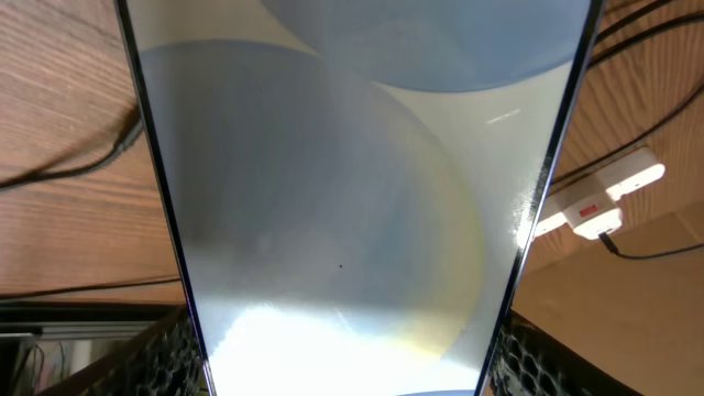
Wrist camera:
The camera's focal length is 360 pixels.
distance camera to point (253, 77): 6.1 centimeters
camera depth of point (135, 372): 6.4 centimeters
point (298, 300) range from camera: 8.0 centimeters
